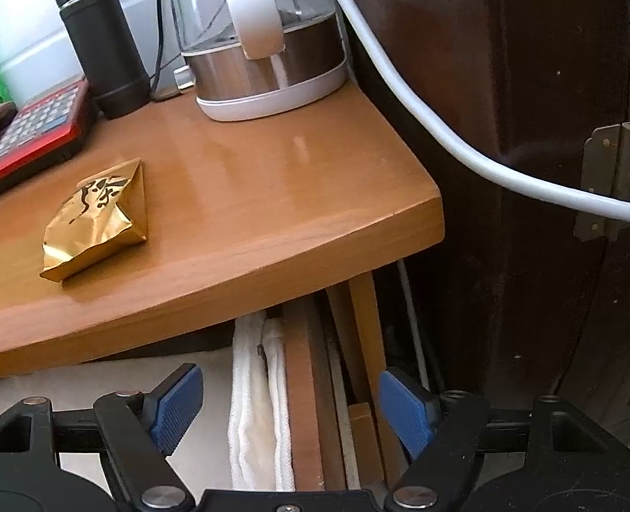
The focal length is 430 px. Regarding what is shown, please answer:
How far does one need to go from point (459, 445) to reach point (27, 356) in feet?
0.703

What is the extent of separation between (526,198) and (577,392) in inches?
8.36

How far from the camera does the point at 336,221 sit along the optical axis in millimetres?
191

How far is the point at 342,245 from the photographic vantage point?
0.187 meters

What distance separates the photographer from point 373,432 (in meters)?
0.349

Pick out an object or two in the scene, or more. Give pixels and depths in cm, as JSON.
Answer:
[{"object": "dark wood cabinet", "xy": [574, 126], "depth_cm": 14.4}]

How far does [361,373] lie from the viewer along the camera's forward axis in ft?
1.054

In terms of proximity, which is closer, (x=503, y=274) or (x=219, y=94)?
(x=503, y=274)

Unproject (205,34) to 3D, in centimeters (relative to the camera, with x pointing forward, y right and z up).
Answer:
(29.1, -8.2, 17.1)

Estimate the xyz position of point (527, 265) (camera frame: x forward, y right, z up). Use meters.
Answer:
(0.188, 0.102, -0.004)

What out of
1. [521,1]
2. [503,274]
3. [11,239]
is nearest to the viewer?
[521,1]

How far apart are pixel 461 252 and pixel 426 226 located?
0.047 m

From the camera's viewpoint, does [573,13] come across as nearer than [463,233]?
Yes

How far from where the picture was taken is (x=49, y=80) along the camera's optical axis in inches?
19.81

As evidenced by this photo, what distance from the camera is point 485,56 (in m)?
0.132

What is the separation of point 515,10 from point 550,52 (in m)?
0.022

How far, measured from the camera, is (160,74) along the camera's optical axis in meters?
0.505

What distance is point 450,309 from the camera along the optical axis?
28.3 centimetres
